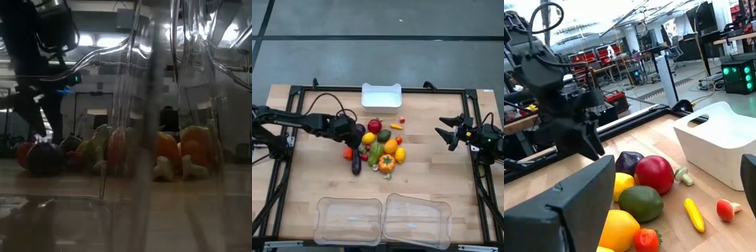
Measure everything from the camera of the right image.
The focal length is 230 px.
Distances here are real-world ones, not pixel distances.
Question: What is the Euclidean distance between the spot at pixel 696,24 and the spot at pixel 647,129?
Answer: 3.782 m

Question: From the camera, how far is the red apple @ 657,173?
Answer: 0.372 m

Question: does the camera sit more than 0.65 m from the spot at pixel 724,169
(Y/N)
Answer: N

Question: Check if the spot at pixel 614,136 is closer to camera than the spot at pixel 696,24. (Y/N)
Answer: Y

Question: Estimate the distance that separates the red apple @ 657,173 and the spot at pixel 544,200.
Answer: 0.317 m

